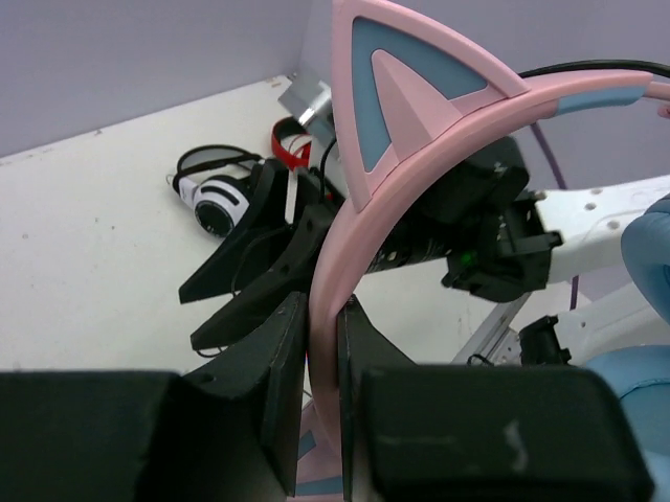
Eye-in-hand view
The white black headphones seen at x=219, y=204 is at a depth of fifty-eight centimetres.
